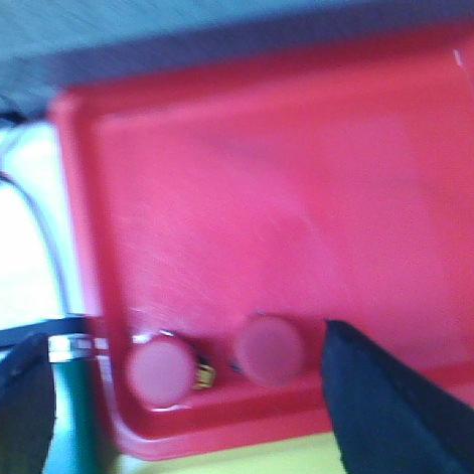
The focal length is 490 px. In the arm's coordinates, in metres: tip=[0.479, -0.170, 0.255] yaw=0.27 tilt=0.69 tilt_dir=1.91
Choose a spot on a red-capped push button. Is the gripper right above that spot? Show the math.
Red-capped push button: pixel (269, 344)
Spot straight below the gripper: (213, 389)
Gap right in the picture: about 0.032 m
Gap up in the picture: about 0.020 m
Picture right, in the arm's axes = (cos(yaw), sin(yaw)) = (cos(0.27), sin(0.27)) = (0.964, 0.267)
Picture up, in the arm's axes = (-sin(yaw), cos(yaw)) = (-0.267, 0.964)
Move = gap right * picture right + gap up * picture up = 0.032 * (0.964, 0.267) + 0.020 * (-0.267, 0.964) = (0.026, 0.028) m
New position = tip + move = (0.479, -0.170) + (0.026, 0.028) = (0.505, -0.142) m
Distance to move = sqrt(0.026^2 + 0.028^2) = 0.038 m
Lined up (within 0.02 m)? 0.038 >= 0.02, so no
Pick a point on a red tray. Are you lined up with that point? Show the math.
Red tray: pixel (307, 186)
Spot straight below the gripper: (213, 389)
Gap right in the picture: about 0.073 m
Gap up in the picture: about 0.137 m
Picture right, in the arm's axes = (cos(yaw), sin(yaw)) = (cos(0.27), sin(0.27)) = (0.964, 0.267)
Picture up, in the arm's axes = (-sin(yaw), cos(yaw)) = (-0.267, 0.964)
Move = gap right * picture right + gap up * picture up = 0.073 * (0.964, 0.267) + 0.137 * (-0.267, 0.964) = (0.034, 0.152) m
New position = tip + move = (0.479, -0.170) + (0.034, 0.152) = (0.513, -0.018) m
Distance to move = sqrt(0.034^2 + 0.152^2) = 0.156 m
Lined up (within 0.02 m)? 0.156 >= 0.02, so no
